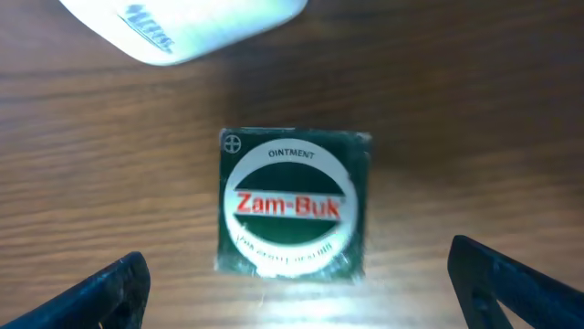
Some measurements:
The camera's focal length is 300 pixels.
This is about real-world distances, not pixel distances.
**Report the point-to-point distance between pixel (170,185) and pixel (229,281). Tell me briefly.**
Roughly 61 mm.

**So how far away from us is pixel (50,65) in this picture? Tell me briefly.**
Around 170 mm.

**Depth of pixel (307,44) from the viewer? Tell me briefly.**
Estimated at 149 mm.

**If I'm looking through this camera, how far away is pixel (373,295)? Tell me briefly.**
Approximately 146 mm.

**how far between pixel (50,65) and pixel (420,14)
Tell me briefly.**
About 205 mm, straight-line.

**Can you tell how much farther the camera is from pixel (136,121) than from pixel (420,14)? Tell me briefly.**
Estimated 22 mm.

